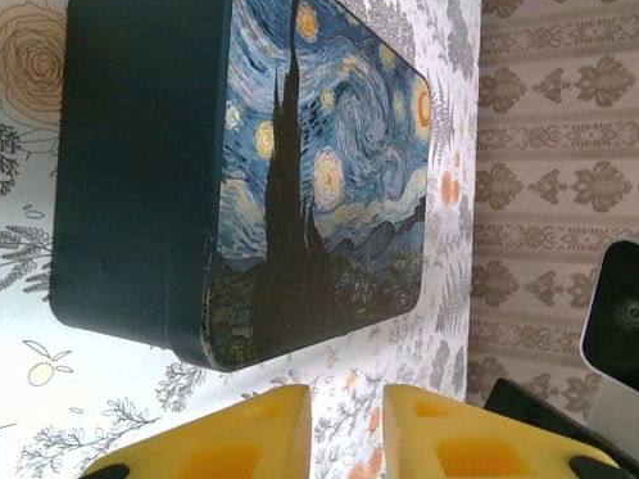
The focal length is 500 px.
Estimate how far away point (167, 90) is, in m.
0.144
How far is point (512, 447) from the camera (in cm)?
6.8
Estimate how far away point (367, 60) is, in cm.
20.9
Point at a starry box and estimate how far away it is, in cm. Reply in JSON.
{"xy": [245, 145], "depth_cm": 14.4}
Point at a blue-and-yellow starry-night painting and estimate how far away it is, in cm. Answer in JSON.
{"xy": [318, 261], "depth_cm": 18.2}
